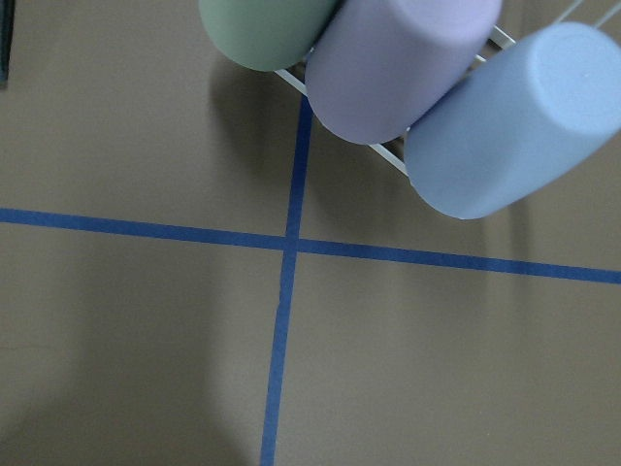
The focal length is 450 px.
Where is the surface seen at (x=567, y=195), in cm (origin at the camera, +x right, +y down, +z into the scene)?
(20.0, -2.8, 35.0)

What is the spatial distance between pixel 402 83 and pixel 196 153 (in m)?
0.169

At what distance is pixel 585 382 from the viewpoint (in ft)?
1.131

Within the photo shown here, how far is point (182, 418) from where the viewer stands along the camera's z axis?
32.0 centimetres

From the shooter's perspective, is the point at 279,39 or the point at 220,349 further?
the point at 220,349

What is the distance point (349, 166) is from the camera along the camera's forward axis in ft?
1.108

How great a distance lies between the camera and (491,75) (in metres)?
0.205

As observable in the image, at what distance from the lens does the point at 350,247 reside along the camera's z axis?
0.335 meters

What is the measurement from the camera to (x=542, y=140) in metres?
0.193

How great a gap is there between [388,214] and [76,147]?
0.233 metres

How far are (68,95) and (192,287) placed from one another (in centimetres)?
16.6

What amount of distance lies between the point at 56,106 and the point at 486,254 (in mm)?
336

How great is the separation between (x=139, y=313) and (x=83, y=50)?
0.639ft

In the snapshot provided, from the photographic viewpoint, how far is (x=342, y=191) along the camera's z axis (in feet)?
1.104

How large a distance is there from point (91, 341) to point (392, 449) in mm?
231

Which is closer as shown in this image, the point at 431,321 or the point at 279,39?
the point at 279,39

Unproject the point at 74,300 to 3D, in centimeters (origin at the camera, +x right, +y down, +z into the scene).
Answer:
(-16.8, 4.9, 31.8)

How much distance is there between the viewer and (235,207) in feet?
1.082

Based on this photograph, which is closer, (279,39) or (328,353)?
(279,39)

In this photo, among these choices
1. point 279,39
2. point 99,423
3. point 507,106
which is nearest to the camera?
point 507,106

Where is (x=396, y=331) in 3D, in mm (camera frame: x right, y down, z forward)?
(63, 75, 335)

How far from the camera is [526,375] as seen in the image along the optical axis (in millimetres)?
341

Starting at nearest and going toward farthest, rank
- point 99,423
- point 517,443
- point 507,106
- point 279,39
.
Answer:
point 507,106 < point 279,39 < point 99,423 < point 517,443
